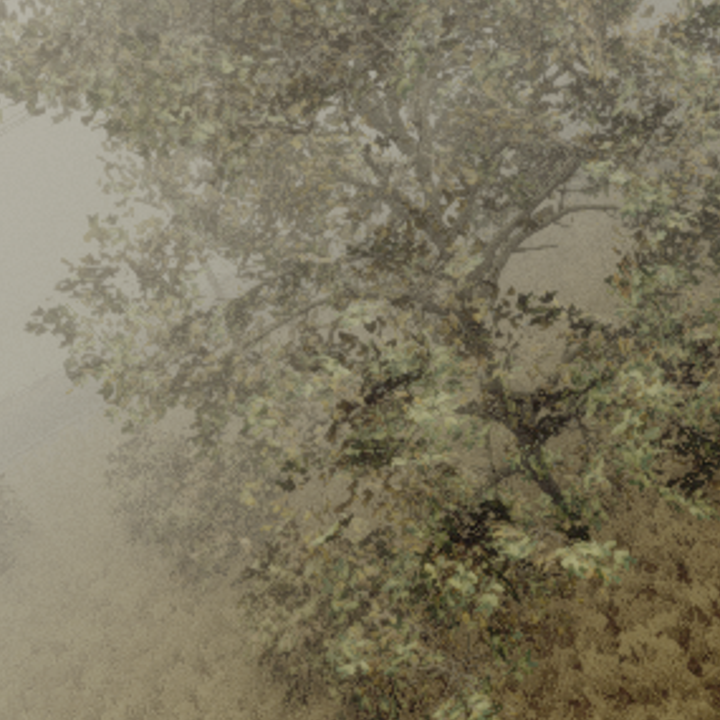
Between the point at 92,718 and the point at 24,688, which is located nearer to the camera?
the point at 92,718

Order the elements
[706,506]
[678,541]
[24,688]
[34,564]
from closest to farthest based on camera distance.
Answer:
[706,506], [678,541], [24,688], [34,564]

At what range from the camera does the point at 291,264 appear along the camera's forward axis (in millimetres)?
15349

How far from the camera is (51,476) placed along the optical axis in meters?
30.7

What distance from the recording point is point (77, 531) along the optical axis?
24.6 m

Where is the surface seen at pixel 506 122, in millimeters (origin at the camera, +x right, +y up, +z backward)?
(1999, 3260, -10468)

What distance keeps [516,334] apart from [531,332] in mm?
434

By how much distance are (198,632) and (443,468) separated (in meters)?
10.1

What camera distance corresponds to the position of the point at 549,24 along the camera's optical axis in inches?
405

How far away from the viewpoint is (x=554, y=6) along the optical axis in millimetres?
10300

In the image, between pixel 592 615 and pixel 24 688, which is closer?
pixel 592 615

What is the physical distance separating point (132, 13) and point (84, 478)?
21.2m

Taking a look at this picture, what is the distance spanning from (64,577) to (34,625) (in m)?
2.09

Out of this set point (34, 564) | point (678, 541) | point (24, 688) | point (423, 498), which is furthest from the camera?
point (34, 564)

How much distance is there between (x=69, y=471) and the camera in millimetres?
29812

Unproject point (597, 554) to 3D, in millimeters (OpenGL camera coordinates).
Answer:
(2600, -1984, -9276)

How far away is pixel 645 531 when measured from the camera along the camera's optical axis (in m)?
13.5

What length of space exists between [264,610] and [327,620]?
993 millimetres

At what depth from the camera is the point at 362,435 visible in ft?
32.8

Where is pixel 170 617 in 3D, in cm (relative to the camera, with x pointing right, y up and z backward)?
(-387, -504, -1851)

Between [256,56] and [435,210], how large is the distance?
5373 mm
